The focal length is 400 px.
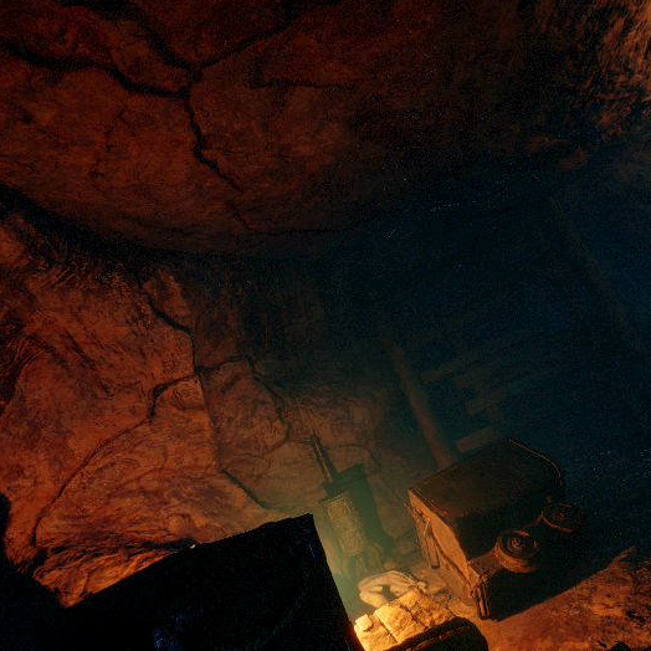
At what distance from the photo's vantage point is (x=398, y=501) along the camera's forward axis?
7.11m

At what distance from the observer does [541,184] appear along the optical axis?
6171mm

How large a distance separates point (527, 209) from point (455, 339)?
2.55 meters

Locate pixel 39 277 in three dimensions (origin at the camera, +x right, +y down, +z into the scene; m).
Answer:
(-2.77, -0.45, 4.12)

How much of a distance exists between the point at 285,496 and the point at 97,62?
635 centimetres

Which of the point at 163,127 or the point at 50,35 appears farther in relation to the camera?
the point at 163,127

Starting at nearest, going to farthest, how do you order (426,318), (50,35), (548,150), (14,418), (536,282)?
1. (50,35)
2. (14,418)
3. (548,150)
4. (426,318)
5. (536,282)

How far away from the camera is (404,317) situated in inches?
324

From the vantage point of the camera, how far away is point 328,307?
25.3ft

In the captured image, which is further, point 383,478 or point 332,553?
point 383,478

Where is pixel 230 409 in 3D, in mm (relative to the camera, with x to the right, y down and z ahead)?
(-1579, 1425, 6738)

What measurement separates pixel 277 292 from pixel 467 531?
15.5 ft

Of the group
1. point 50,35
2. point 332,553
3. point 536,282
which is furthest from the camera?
point 536,282

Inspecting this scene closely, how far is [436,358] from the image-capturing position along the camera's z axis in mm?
8506

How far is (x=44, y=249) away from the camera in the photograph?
4104mm

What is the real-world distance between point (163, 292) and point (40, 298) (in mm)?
1376

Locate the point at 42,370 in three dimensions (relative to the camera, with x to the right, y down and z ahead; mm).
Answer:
(-3238, 539, 4800)

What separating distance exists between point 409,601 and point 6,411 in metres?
4.42

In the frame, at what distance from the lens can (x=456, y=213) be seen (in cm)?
709

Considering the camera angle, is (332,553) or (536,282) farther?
(536,282)

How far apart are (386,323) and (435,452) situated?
245cm

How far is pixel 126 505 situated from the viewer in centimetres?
527

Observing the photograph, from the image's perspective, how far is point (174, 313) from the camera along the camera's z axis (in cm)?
552
